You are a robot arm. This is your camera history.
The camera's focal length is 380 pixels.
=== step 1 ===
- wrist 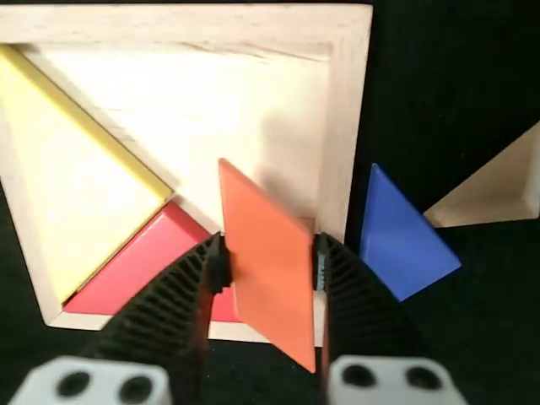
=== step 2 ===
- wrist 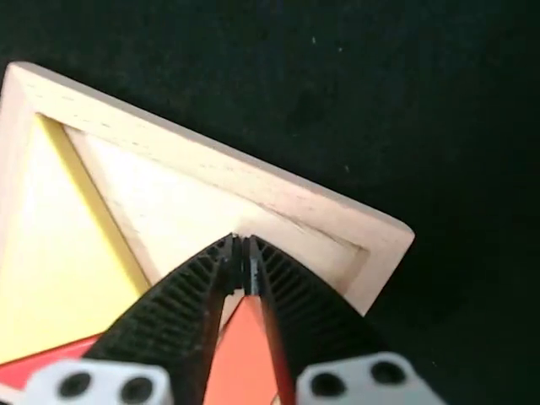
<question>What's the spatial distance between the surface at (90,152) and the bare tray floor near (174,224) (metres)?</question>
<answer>0.03 m</answer>
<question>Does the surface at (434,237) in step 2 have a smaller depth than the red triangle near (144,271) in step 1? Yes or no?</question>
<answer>yes</answer>
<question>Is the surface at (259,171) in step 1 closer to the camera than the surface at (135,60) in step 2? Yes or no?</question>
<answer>no</answer>
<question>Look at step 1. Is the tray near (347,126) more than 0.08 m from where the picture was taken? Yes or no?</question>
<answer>yes</answer>
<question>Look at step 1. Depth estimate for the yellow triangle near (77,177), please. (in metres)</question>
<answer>0.13 m</answer>
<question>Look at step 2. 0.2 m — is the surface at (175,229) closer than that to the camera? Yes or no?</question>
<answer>yes</answer>
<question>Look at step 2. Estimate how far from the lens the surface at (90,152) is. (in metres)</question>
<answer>0.11 m</answer>
